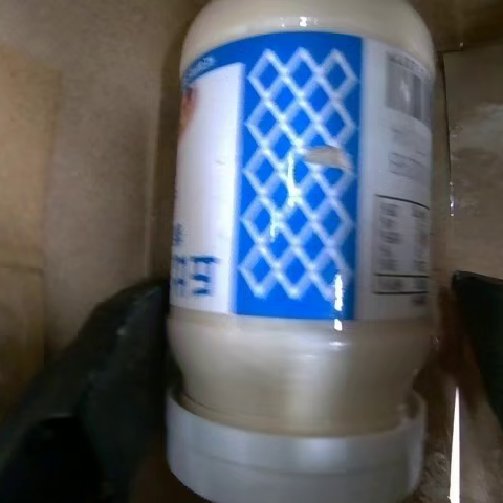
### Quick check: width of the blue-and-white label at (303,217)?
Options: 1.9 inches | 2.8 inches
1.9 inches

